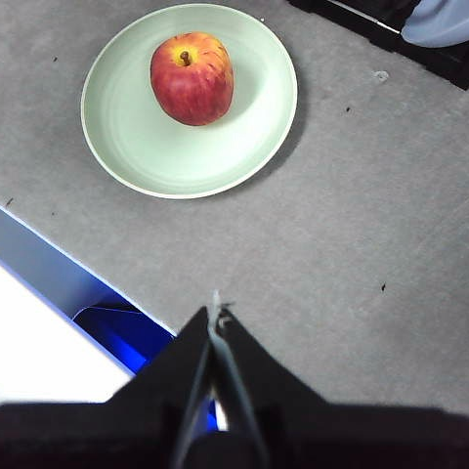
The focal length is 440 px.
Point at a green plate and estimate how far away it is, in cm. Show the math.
Position in the image: (188, 156)
Endpoints: (81, 102), (296, 102)
Apparent size = 296 - 81 = 215 px
Real size ~ 19.9 cm
Depth = focal length * real size / apparent size = 440 * 19.9 / 215 = 40.7 cm
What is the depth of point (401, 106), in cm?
40.2
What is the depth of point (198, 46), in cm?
36.4
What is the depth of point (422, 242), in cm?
36.7
